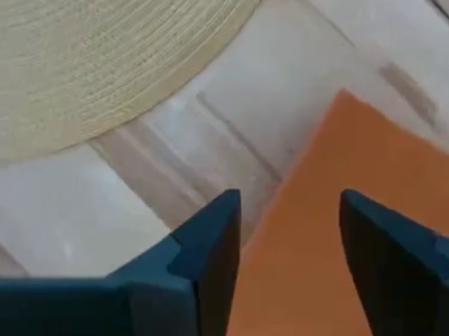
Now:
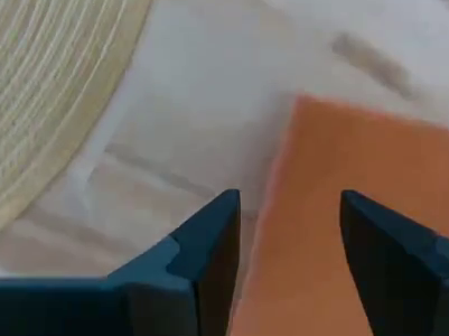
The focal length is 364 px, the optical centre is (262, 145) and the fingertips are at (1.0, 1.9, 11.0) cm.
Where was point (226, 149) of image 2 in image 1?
[278, 122]
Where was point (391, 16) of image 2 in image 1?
[432, 58]
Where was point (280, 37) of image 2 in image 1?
[341, 53]
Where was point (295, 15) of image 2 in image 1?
[356, 40]
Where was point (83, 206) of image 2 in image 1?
[170, 130]
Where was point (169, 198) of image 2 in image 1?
[228, 145]
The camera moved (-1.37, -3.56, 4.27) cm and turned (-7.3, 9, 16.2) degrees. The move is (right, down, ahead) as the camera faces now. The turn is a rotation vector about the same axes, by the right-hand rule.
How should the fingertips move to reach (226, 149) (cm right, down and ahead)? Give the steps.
In image 1: (278, 122)
Lens distortion: small
With the camera's turn undone = (278, 122) rotated by (7.3, -9, -16.2) degrees = (207, 80)
Parallax in y = 80 − 149 = -69 px
Pixels from centre = 80 − 145 = -65 px
Depth = (focal length × move down − pixels from centre × move ahead) / parallax = (364 × (-3.56) − (-65) × 4.27) / (-69) = (-1295.84 − (-277.55)) / (-69) = -1018.29 / (-69) = 14.8 cm
Right of the camera = (x − centre x) × depth / focal length = (226 − 262) × 14.8 / 364 = -1.5 cm
Down from the camera = (y − centre y) × depth / focal length = (149 − 145) × 14.8 / 364 = 0.2 cm
Offset = (right, down, depth) − fingertips = (-1.5, 0.2, 14.8) − (1.0, 1.9, 11.0) = (-2.5, -1.7, 3.8) cm
Between the fingers? no
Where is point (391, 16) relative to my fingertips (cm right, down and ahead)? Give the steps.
In image 1: (432, 58)
Lens distortion: small
With the camera's turn undone = (432, 58) rotated by (7.3, -9, -16.2) degrees = (337, -23)
Parallax in x = 337 − 391 = -54 px
Pixels from centre = 337 − 262 = 75 px
Depth = (focal length × move right − pixels from centre × move ahead) / parallax = (364 × (-1.37) − 75 × 4.27) / (-54) = (-498.68 − 320.25) / (-54) = -818.93 / (-54) = 15.2 cm
Right of the camera = (x − centre x) × depth / focal length = (391 − 262) × 15.2 / 364 = 5.4 cm
Down from the camera = (y − centre y) × depth / focal length = (16 − 145) × 15.2 / 364 = -5.4 cm
Offset = (right, down, depth) − fingertips = (5.4, -5.4, 15.2) − (1.0, 1.9, 11.0) = (4.4, -7.3, 4.2) cm
Between the fingers? no
